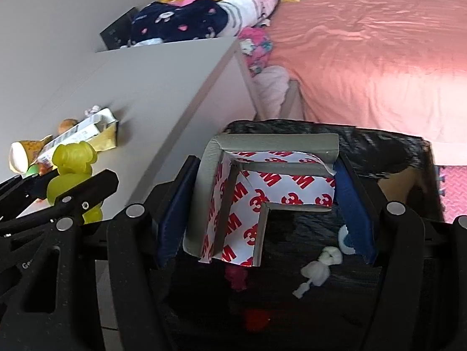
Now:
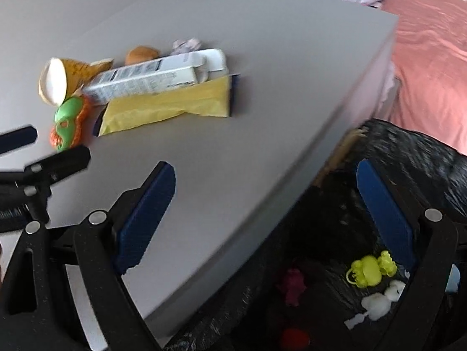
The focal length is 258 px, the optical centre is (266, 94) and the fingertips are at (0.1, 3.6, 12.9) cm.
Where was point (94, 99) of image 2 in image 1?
[46, 163]
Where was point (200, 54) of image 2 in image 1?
[99, 114]
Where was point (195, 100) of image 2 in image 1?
[97, 143]
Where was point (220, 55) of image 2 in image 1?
[109, 111]
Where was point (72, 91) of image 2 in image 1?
[31, 161]
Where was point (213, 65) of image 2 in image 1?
[108, 119]
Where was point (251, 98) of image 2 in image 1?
[132, 132]
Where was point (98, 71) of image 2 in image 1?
[44, 144]
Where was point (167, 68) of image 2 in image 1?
[81, 129]
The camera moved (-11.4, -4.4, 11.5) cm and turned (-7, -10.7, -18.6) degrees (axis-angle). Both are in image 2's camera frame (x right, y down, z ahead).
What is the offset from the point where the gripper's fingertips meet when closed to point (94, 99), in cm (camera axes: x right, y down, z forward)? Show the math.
In image 1: (46, 163)
Lens distortion: too large to triangulate
Depth by eye ≈ 24.3 cm
Right of the camera ≈ -19.4 cm
Down from the camera ≈ 0.5 cm
From the fingertips = (right, down, depth) - fingertips = (-19.4, 0.5, 24.3) - (0.1, 3.6, 12.9) = (-19.5, -3.1, 11.4) cm
Between the fingers? no
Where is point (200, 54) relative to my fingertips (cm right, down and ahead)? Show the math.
In image 1: (99, 114)
Lens distortion: too large to triangulate
Depth by eye ≈ 25.1 cm
Right of the camera ≈ -6.6 cm
Down from the camera ≈ -4.1 cm
From the fingertips = (right, down, depth) - fingertips = (-6.6, -4.1, 25.1) - (0.1, 3.6, 12.9) = (-6.7, -7.7, 12.2) cm
Between the fingers? no
